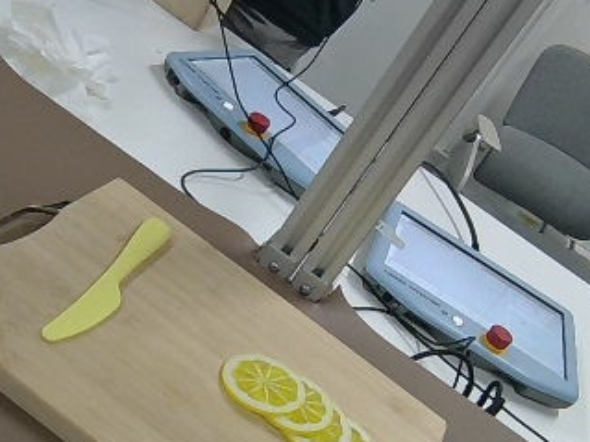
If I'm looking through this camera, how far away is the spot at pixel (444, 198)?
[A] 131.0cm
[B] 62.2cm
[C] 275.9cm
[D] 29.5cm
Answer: [A] 131.0cm
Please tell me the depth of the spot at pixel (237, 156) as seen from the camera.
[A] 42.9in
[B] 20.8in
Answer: [A] 42.9in
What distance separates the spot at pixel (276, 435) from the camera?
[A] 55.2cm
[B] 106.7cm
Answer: [A] 55.2cm
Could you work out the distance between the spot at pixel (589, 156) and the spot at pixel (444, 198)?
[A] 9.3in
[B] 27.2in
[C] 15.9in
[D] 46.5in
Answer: [D] 46.5in
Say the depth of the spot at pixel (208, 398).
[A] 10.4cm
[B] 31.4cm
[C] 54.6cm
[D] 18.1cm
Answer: [C] 54.6cm
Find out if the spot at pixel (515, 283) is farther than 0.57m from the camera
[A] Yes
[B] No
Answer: [A] Yes
